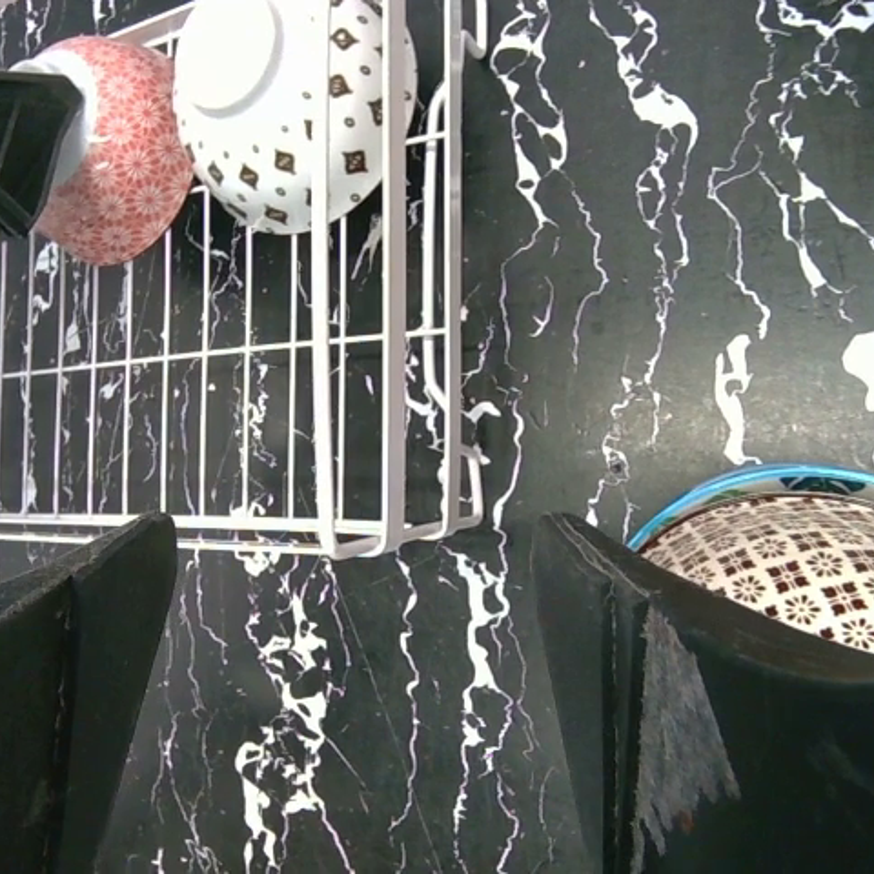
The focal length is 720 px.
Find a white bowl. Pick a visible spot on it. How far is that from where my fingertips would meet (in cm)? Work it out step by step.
Where the fingertips would meet: at (353, 524), depth: about 14.9 cm
White bowl: at (248, 59), depth: about 27.5 cm
Forward = object depth - fingertip depth = 27.5 - 14.9 = 12.6 cm
Right of the fingertips: about -4.8 cm
Down from the fingertips: about -16.6 cm
Straight-line distance = sqrt(forward^2 + right^2 + down^2) = sqrt(12.6^2 + (-4.8)^2 + (-16.6)^2) = 21.4 cm
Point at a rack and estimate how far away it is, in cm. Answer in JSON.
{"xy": [60, 399], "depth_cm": 46.7}
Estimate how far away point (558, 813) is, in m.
0.32
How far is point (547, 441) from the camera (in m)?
0.32
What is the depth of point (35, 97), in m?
0.30
